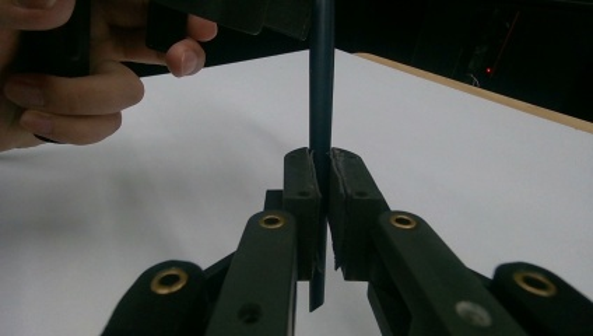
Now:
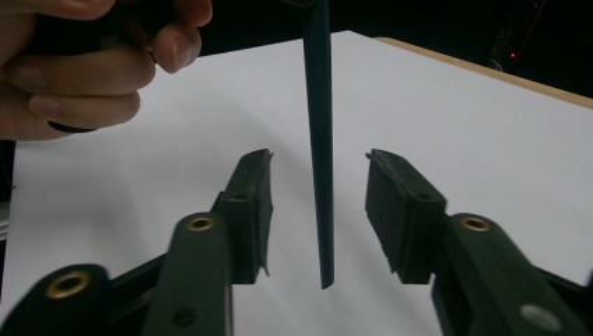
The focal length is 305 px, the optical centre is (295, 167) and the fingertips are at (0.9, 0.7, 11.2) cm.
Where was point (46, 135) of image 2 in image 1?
[23, 146]
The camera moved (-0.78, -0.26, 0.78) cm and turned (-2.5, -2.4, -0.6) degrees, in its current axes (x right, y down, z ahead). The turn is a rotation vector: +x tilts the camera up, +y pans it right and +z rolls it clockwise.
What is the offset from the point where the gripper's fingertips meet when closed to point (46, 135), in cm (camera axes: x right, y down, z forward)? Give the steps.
In image 1: (23, 146)
Lens distortion: small
With the camera's turn undone = (23, 146) rotated by (2.5, 2.4, 0.6) degrees = (44, 131)
Shift in y = 131 - 135 = -4 px, too small to triangulate
Estimated depth: about 15.8 cm
Right of the camera: about -13.1 cm
Down from the camera: about -1.7 cm
Offset = (right, down, depth) - fingertips = (-13.1, -1.7, 15.8) - (0.9, 0.7, 11.2) = (-14.0, -2.4, 4.6) cm
Between the fingers? no
